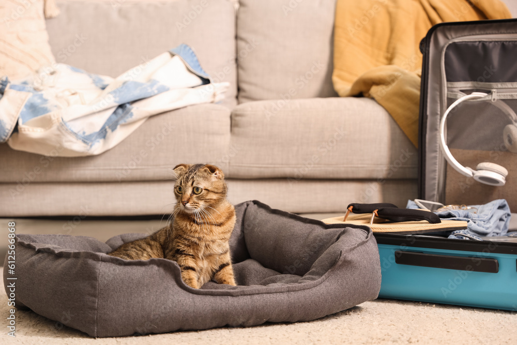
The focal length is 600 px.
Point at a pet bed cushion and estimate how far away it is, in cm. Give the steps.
Position in the image: (169, 304)
Endpoints: (6, 284), (378, 266)
Apparent size = sqrt((378 - 6)**2 + (284 - 266)**2) = 372 px
Actual size ~ 64.6 cm
Distance from the camera = focal length * actual size / apparent size = 600 * 64.6 / 372 = 104.2 cm
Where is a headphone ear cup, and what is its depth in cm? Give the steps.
Position in the image: (492, 168)
Endpoints: (477, 165), (507, 171)
Apparent size = sqrt((507 - 477)**2 + (171 - 165)**2) = 31 px
Actual size ~ 7.2 cm
Distance from the camera = focal length * actual size / apparent size = 600 * 7.2 / 31 = 139.4 cm
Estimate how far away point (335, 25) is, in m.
2.00
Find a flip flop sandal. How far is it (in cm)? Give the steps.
Position in the image: (396, 219)
Endpoints: (323, 219), (466, 225)
Apparent size = sqrt((466 - 323)**2 + (225 - 219)**2) = 143 px
Actual size ~ 29.4 cm
Distance from the camera = focal length * actual size / apparent size = 600 * 29.4 / 143 = 123.4 cm
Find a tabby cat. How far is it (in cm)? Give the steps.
Position in the image: (193, 229)
Endpoints: (183, 281), (213, 166)
Apparent size = sqrt((213 - 183)**2 + (281 - 166)**2) = 119 px
Actual size ~ 23.5 cm
Distance from the camera = focal length * actual size / apparent size = 600 * 23.5 / 119 = 118.5 cm
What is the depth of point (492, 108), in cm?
143.4
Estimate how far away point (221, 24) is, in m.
2.04
